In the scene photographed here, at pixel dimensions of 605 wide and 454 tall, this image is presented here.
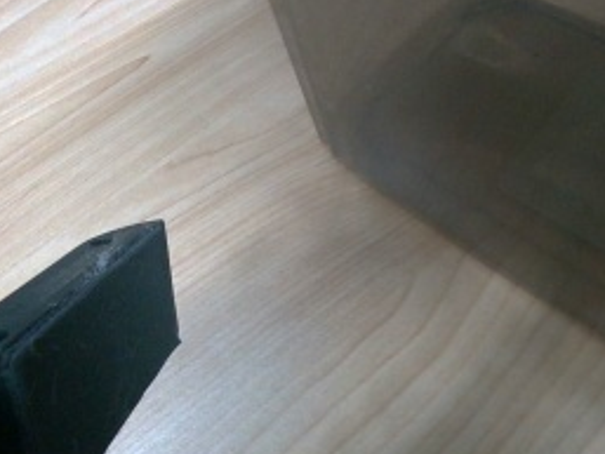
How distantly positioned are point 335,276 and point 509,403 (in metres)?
0.065

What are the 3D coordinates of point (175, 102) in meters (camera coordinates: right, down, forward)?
(-0.050, -0.050, 0.215)

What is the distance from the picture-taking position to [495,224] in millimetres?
138

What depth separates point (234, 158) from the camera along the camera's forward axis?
19.6 centimetres

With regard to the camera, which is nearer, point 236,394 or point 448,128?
point 448,128

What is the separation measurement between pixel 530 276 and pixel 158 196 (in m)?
0.131

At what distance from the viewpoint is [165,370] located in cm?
16.1

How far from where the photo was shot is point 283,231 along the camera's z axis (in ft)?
0.584

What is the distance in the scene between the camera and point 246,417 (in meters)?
0.150

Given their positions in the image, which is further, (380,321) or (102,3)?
(102,3)

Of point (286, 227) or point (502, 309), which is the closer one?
point (502, 309)

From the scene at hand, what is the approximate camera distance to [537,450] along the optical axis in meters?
0.132

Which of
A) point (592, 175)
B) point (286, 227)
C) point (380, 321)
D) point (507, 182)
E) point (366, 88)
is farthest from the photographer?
point (286, 227)

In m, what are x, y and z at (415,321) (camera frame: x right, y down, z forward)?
(0.035, 0.029, 0.155)

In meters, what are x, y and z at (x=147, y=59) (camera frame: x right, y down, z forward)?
(-0.066, -0.072, 0.230)

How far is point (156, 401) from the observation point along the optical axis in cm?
15.7

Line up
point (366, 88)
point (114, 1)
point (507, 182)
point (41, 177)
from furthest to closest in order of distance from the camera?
point (114, 1)
point (41, 177)
point (366, 88)
point (507, 182)

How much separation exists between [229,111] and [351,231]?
0.074m

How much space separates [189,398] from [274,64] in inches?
5.34

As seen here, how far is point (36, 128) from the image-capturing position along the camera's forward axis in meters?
0.220

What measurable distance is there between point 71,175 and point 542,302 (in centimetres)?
17.4

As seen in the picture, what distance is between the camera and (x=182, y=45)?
0.232m
